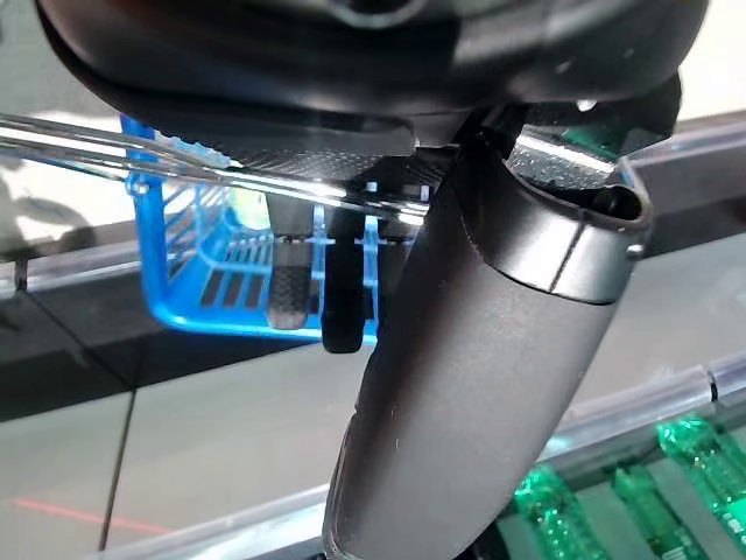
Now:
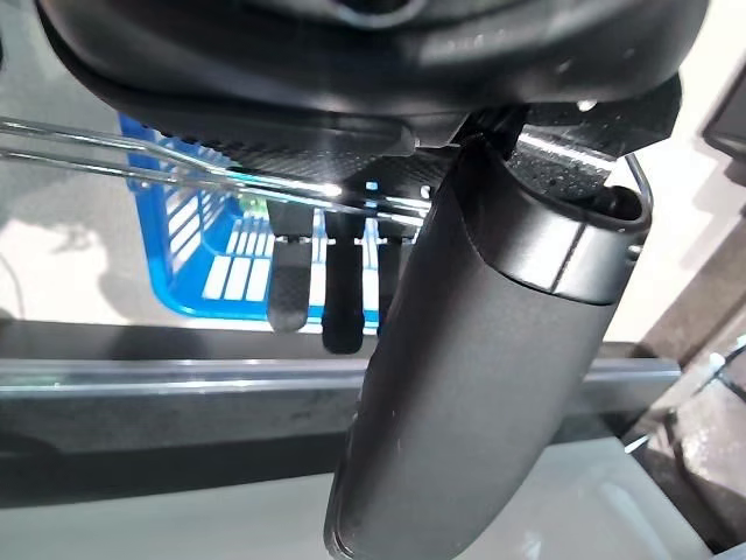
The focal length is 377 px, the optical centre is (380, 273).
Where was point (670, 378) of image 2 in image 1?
out of view
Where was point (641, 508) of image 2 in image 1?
out of view
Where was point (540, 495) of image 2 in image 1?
[663, 289]
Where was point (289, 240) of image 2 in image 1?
moved
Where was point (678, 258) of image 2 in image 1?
out of view
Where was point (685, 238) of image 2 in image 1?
out of view
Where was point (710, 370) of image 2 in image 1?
out of view
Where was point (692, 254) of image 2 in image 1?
out of view
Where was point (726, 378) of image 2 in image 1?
out of view
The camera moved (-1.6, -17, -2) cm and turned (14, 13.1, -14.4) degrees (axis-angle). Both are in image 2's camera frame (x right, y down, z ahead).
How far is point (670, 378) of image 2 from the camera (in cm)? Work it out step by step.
Same point in image 1: out of view, so can't triangulate
Estimated depth ~ 108.9 cm
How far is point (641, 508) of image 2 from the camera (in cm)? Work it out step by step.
Same point in image 1: out of view, so can't triangulate
Estimated depth ~ 105.8 cm
